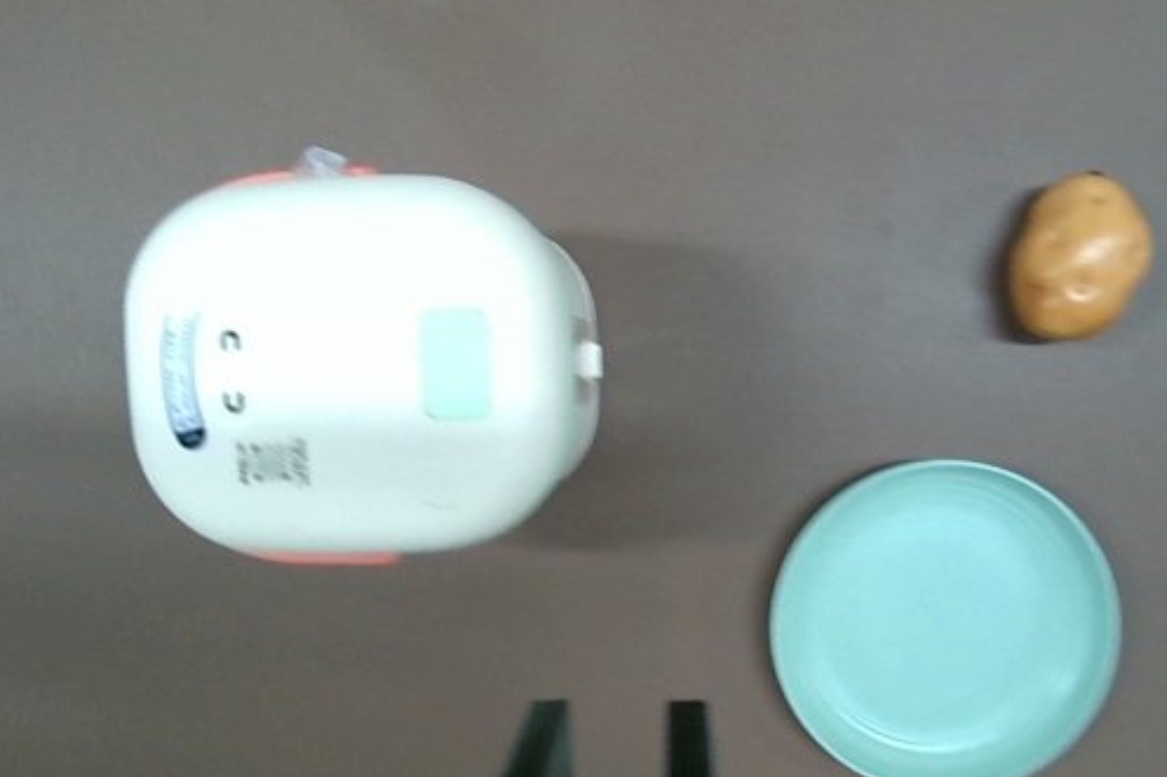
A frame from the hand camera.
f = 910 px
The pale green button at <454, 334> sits 370 millimetres from the camera.
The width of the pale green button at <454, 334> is 27 millimetres.
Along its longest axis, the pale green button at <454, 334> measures 45 millimetres.
